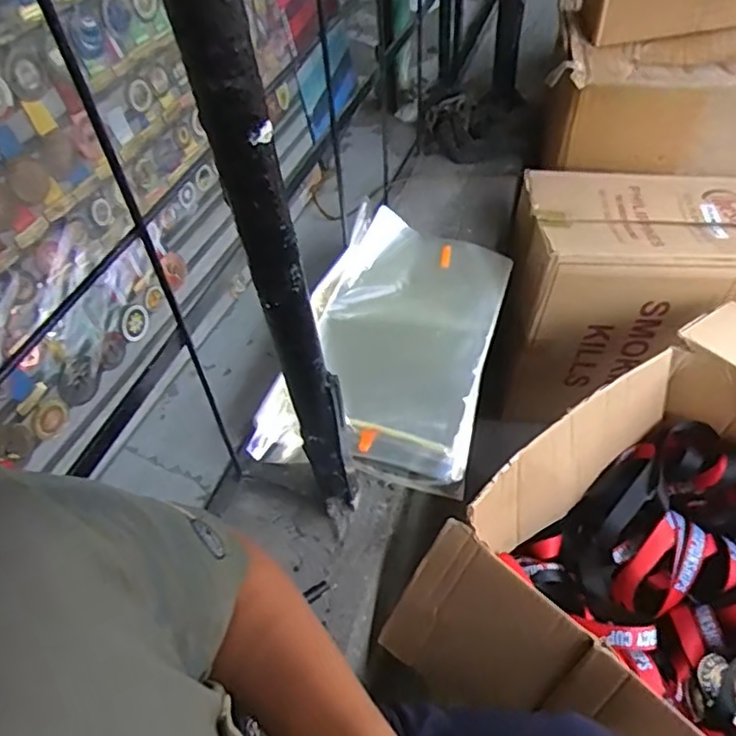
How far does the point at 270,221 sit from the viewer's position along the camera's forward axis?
0.437m

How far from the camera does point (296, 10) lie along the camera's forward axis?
1.144m

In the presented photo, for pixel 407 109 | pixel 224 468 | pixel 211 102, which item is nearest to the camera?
pixel 211 102

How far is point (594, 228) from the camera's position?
1.018m

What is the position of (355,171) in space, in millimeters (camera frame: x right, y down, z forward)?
(-28, -443, 1369)

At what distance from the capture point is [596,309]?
3.361 feet

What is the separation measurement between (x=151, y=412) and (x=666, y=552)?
0.749 meters

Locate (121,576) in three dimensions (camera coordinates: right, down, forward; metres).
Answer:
(-0.094, 0.079, 0.232)

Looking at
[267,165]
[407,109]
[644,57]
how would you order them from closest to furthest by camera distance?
1. [267,165]
2. [644,57]
3. [407,109]

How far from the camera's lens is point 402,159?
1340 millimetres

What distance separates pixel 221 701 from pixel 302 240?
1.013 metres

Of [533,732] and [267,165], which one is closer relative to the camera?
[267,165]

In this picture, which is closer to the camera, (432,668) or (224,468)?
(432,668)

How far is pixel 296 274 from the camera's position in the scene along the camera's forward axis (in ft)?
1.572

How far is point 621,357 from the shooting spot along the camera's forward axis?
3.588 ft

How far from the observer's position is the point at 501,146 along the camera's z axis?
4.175 feet

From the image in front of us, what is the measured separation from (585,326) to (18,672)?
3.305ft

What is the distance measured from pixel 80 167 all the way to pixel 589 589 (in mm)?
813

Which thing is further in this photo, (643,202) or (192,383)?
(643,202)

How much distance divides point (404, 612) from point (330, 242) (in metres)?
0.692

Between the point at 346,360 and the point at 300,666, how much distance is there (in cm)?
59.2

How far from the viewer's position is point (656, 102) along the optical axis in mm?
1034

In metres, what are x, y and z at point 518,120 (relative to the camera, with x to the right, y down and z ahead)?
(0.313, -0.516, 1.268)
